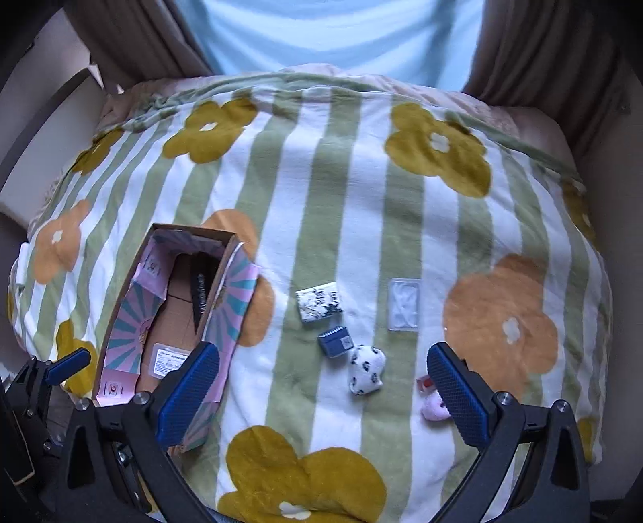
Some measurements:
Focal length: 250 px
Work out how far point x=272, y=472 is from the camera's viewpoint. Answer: 26cm
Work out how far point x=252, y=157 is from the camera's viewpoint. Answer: 45cm
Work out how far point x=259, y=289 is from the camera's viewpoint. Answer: 38cm
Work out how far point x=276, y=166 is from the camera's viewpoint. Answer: 44cm
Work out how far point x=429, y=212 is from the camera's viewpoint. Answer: 39cm
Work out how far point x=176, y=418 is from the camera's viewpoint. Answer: 7cm
